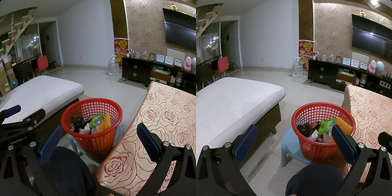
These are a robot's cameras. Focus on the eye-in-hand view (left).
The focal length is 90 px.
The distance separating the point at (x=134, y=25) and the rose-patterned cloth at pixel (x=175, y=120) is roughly 187.4 cm.
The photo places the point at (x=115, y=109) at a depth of 34.3 cm.
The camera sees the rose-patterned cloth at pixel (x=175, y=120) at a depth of 29.7 cm.
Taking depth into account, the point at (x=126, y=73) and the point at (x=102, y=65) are 98.0 cm apart.
